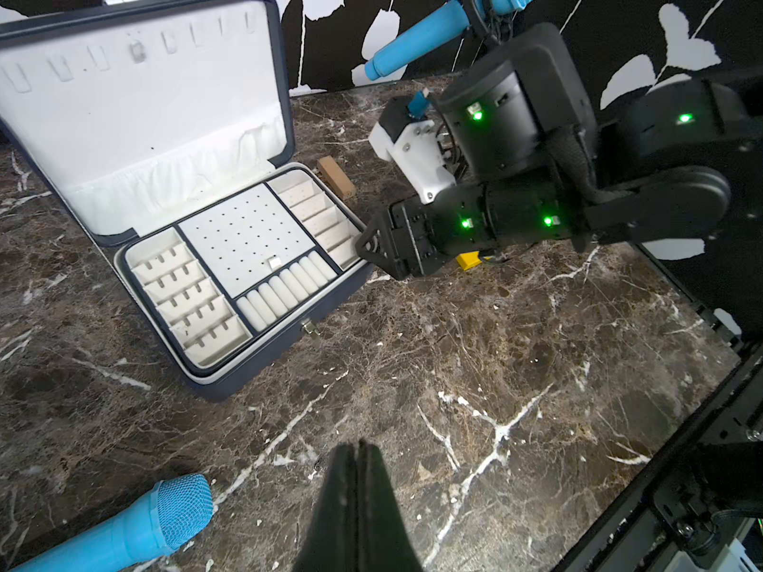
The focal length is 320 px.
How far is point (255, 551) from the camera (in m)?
0.278
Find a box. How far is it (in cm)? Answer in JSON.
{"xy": [138, 96], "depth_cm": 27.9}
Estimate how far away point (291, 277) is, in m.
0.333
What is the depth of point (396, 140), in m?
0.273
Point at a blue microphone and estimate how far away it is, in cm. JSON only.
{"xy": [144, 533], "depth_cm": 23.7}
